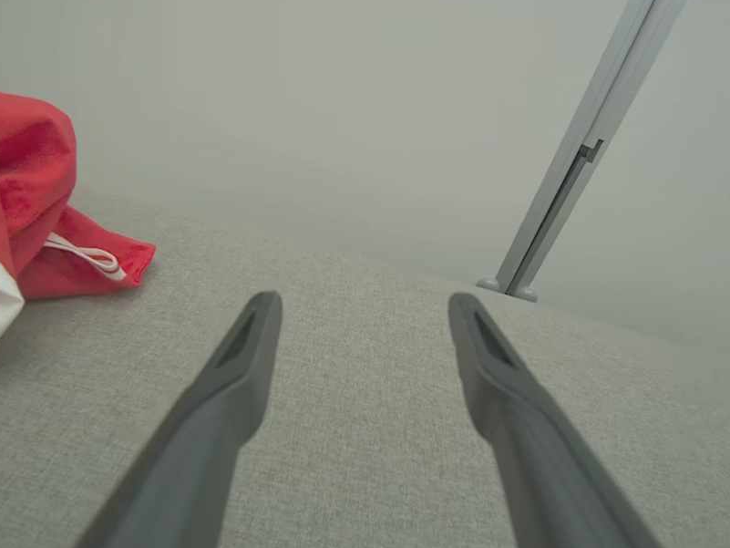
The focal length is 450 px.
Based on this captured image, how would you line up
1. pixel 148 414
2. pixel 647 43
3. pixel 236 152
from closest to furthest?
pixel 148 414
pixel 647 43
pixel 236 152

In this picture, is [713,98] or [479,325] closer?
[479,325]

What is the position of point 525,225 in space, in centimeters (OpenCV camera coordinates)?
(25.4, -7.6, 69.7)

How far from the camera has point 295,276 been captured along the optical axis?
36.1cm

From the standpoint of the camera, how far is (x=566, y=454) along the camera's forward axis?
64 millimetres

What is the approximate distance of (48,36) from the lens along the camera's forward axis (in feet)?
2.097

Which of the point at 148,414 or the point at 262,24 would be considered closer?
the point at 148,414

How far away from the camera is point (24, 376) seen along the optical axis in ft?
0.741

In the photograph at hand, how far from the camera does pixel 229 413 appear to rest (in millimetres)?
76

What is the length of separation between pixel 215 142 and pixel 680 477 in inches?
26.81

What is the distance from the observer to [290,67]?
0.623m

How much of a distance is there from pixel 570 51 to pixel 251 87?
0.441m

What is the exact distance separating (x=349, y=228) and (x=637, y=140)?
1.463 feet

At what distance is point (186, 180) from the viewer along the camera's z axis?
2.368 feet

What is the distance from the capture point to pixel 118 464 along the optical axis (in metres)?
0.200

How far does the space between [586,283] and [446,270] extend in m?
0.240

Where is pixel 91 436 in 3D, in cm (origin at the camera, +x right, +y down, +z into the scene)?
(-12.7, 7.5, 20.8)

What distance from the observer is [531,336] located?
1.212ft

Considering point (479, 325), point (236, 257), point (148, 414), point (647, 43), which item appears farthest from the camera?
point (647, 43)

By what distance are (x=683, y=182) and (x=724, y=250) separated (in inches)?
5.72

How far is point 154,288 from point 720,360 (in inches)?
20.46

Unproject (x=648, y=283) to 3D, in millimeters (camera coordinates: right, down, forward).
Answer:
(474, 15, 725)

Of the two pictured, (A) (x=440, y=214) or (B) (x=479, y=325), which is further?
(A) (x=440, y=214)
